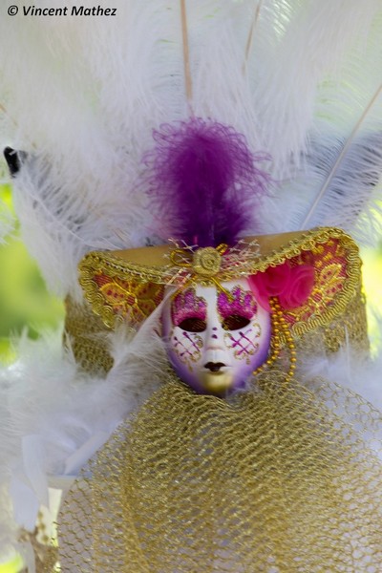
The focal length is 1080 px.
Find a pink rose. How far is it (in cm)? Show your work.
Pixel: (284, 285)
Edges: (252, 289), (313, 280)
Apparent size = √((313 - 252)² + (289 - 280)²) = 62 px
True size ≈ 9.9 cm
Depth = focal length × true size / apparent size = 1080 × 9.9 / 62 = 172.5 cm
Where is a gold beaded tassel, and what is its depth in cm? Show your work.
Pixel: (277, 339)
Edges: (276, 297), (286, 381)
Apparent size = √((286 - 276)² + (381 - 297)²) = 85 px
True size ≈ 13.5 cm
Depth = focal length × true size / apparent size = 1080 × 13.5 / 85 = 171.5 cm
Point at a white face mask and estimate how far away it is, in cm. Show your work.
Pixel: (216, 335)
Edges: (215, 393), (216, 288)
Apparent size = √((216 - 215)² + (393 - 288)²) = 105 px
True size ≈ 16.3 cm
Depth = focal length × true size / apparent size = 1080 × 16.3 / 105 = 167.7 cm
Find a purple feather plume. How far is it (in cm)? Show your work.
Pixel: (203, 182)
Edges: (184, 121), (222, 242)
Apparent size = √((222 - 184)² + (242 - 121)²) = 127 px
True size ≈ 19.6 cm
Depth = focal length × true size / apparent size = 1080 × 19.6 / 127 = 166.7 cm
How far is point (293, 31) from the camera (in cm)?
175.0
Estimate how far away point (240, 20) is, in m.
1.778
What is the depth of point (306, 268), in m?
1.730
